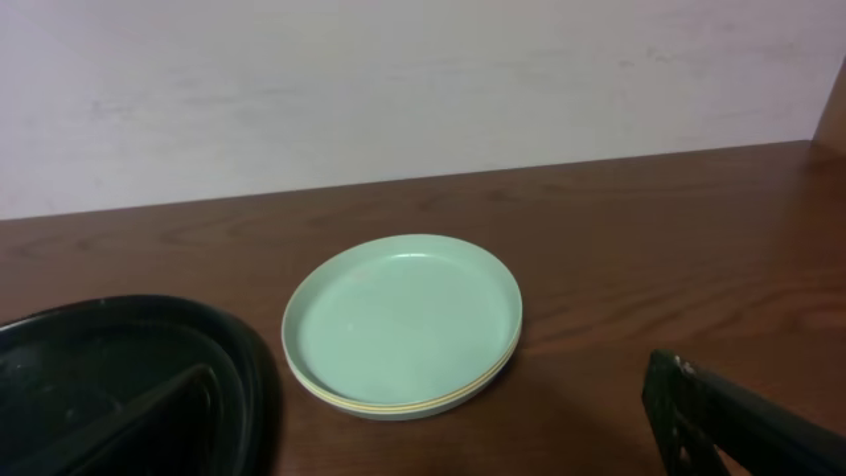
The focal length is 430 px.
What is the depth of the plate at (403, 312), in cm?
31.9
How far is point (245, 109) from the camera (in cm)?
55.1
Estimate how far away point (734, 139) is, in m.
0.569
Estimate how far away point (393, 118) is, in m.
0.557
